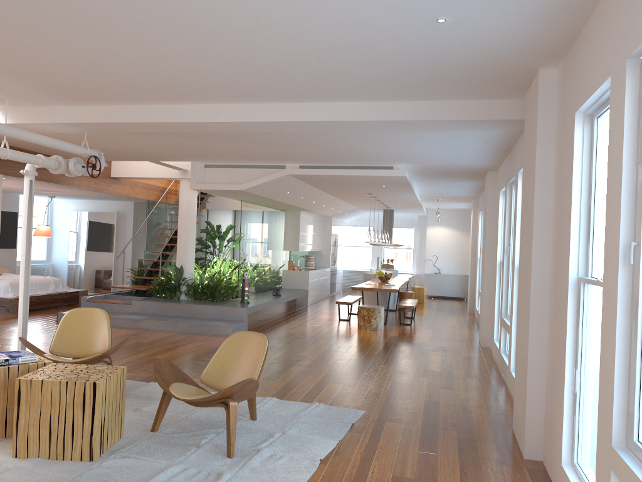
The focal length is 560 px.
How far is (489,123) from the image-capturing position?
5.01 metres

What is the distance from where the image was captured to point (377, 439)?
4268mm

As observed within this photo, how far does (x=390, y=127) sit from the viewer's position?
5.34m

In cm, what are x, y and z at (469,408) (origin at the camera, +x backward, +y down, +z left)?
(-521, 156, -139)

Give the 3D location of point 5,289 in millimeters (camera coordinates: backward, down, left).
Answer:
(-10234, 894, 5799)

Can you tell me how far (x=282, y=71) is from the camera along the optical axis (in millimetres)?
4318

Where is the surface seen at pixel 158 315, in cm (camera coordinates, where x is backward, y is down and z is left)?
(-947, 127, 276)

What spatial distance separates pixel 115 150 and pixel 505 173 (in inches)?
215

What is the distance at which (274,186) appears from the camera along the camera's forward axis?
9.10 meters

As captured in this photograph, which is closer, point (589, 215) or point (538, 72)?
point (589, 215)

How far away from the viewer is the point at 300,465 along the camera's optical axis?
3.68m

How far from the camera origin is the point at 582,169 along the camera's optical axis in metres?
3.35

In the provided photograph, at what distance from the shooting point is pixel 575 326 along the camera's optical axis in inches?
132

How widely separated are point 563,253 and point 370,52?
1843mm

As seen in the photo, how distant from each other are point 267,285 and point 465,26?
381 inches

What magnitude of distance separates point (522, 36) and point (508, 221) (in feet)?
12.9

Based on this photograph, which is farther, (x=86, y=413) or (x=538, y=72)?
(x=538, y=72)

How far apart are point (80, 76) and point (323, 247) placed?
11.5 meters

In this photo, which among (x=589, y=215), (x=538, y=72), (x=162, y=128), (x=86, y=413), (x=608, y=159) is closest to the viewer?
(x=608, y=159)

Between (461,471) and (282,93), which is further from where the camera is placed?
(282,93)

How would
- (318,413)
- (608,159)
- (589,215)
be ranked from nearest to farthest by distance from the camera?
(608,159)
(589,215)
(318,413)

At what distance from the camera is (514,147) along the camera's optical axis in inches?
253

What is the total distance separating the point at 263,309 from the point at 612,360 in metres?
8.01
